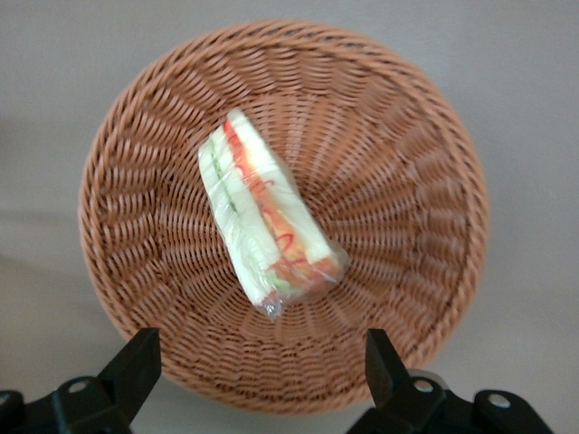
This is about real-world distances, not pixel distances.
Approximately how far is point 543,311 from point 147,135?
1.196 feet

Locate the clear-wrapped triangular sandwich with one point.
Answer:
(267, 221)

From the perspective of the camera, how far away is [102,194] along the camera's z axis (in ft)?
0.83

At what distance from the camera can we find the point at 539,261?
0.30 m

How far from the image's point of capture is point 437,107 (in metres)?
0.22

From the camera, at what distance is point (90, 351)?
0.35 m

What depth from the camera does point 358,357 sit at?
0.29 meters

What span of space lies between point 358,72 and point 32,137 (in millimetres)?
271

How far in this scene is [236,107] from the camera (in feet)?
0.87

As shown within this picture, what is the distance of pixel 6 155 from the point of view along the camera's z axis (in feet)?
0.98

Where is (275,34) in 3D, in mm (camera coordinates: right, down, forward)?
(-10, -116, 216)

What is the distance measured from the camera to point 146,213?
0.29 m

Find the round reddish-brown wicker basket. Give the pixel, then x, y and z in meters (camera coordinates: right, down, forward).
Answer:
[398, 136], at (0.079, -0.064, 0.260)

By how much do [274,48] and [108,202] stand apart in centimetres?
16.1

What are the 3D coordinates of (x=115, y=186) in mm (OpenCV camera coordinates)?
(-130, -26, 257)

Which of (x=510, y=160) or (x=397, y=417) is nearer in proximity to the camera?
(x=397, y=417)

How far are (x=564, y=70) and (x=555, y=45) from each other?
2.0cm

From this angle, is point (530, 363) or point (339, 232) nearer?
point (339, 232)

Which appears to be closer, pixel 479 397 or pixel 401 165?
pixel 479 397
